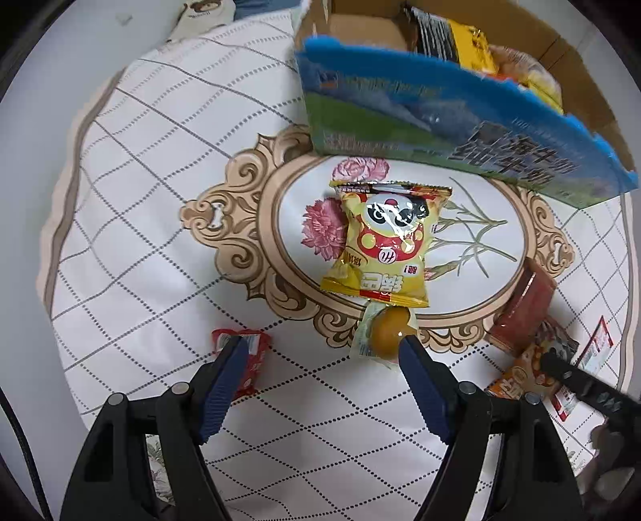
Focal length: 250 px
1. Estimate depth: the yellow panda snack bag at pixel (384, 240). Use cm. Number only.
16.0
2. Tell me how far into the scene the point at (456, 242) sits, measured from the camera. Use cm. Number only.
17.5
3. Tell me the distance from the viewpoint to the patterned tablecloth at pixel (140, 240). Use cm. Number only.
18.8
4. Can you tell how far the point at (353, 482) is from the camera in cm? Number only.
18.5
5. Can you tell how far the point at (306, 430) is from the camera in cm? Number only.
19.6
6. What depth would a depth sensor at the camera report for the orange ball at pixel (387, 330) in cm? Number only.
16.8
